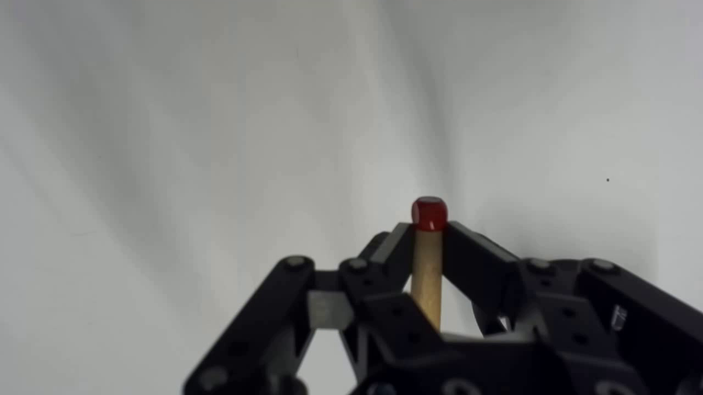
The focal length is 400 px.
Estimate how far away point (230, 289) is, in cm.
35.7
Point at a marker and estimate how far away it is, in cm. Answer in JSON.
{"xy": [426, 269], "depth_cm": 16.2}
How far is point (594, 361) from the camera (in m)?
0.082
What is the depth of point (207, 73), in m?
0.258
